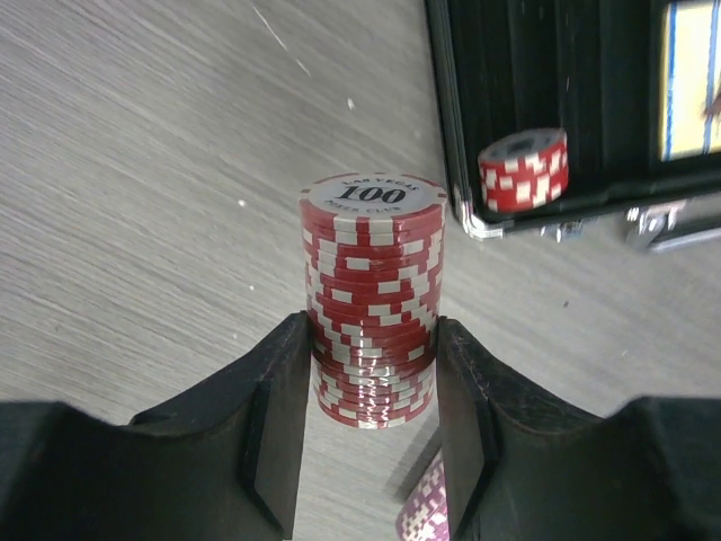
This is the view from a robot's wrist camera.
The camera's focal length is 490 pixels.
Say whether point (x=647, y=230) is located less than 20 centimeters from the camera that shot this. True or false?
False.
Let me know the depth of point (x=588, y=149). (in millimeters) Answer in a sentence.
The distance between the lens and point (x=588, y=149) is 242 millimeters.
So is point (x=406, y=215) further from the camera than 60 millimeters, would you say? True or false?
True.
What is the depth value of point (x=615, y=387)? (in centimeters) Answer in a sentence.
Point (x=615, y=387) lies at roughly 29.8 centimeters from the camera.
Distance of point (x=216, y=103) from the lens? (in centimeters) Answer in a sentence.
The camera sees point (x=216, y=103) at a depth of 23.3 centimeters.
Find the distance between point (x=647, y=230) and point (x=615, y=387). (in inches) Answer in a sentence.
The 3D distance between point (x=647, y=230) and point (x=615, y=387) comes to 4.5 inches.
